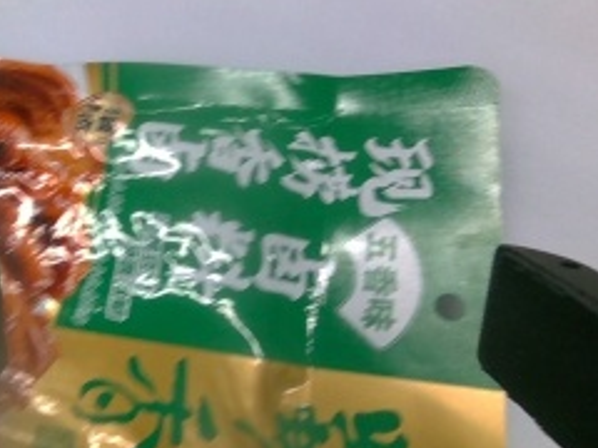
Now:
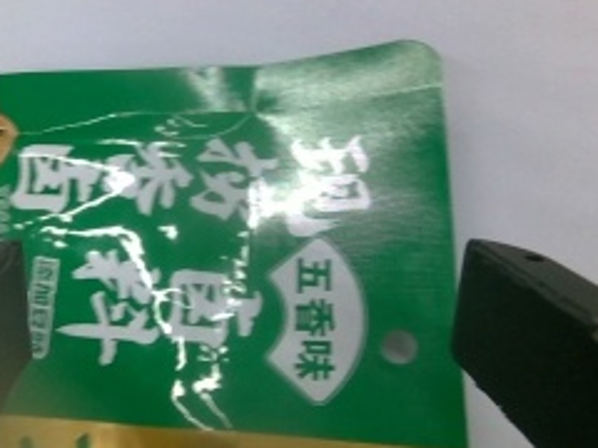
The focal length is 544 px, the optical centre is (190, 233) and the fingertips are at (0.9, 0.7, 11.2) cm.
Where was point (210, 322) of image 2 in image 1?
[293, 278]
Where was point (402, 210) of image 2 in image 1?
[459, 202]
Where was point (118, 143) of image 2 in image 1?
[222, 127]
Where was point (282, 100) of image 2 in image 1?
[362, 106]
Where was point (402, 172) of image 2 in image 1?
[461, 172]
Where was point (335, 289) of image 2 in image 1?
[398, 260]
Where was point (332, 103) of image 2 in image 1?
[404, 112]
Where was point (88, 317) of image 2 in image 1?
[192, 264]
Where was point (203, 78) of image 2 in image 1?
[296, 82]
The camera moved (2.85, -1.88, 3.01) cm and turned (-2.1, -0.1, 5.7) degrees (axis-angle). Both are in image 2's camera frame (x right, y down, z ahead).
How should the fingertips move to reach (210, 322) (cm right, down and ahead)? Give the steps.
In image 1: (293, 278)
Lens distortion: small
With the camera's turn undone = (293, 278) rotated by (2.1, 0.1, -5.7) degrees = (297, 248)
Shift in x = 297 - 210 = 87 px
Pixels from centre = 297 - 190 = 107 px
Depth = (focal length * move right - pixels from centre * move ahead) / shift = (544 * 2.85 - 107 * 3.01) / 87 = (1550.4 - 322.07) / 87 = 1228.33 / 87 = 14.1 cm
Right of the camera = (x - centre x) * depth / focal length = (210 - 190) * 14.1 / 544 = 0.5 cm
Down from the camera = (y - centre y) * depth / focal length = (322 - 233) * 14.1 / 544 = 2.3 cm
Offset = (right, down, depth) - fingertips = (0.5, 2.3, 14.1) - (0.9, 0.7, 11.2) = (-0.4, 1.6, 2.9) cm
Would the fingertips close on that exact spot? no
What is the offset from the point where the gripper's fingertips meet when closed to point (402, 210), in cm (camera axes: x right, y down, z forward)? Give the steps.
In image 1: (459, 202)
Lens distortion: small
With the camera's turn undone = (459, 202) rotated by (2.1, 0.1, -5.7) degrees = (456, 155)
Shift in y = 155 - 210 = -55 px
Pixels from centre = 155 - 233 = -78 px
Depth = (focal length * move down - pixels from centre * move ahead) / shift = (544 * (-1.88) - (-78) * 3.01) / (-55) = (-1022.72 - (-234.78)) / (-55) = -787.94 / (-55) = 14.3 cm
Right of the camera = (x - centre x) * depth / focal length = (402 - 190) * 14.3 / 544 = 5.6 cm
Down from the camera = (y - centre y) * depth / focal length = (210 - 233) * 14.3 / 544 = -0.6 cm
Offset = (right, down, depth) - fingertips = (5.6, -0.6, 14.3) - (0.9, 0.7, 11.2) = (4.7, -1.3, 3.1) cm
Would the fingertips close on that exact spot? no
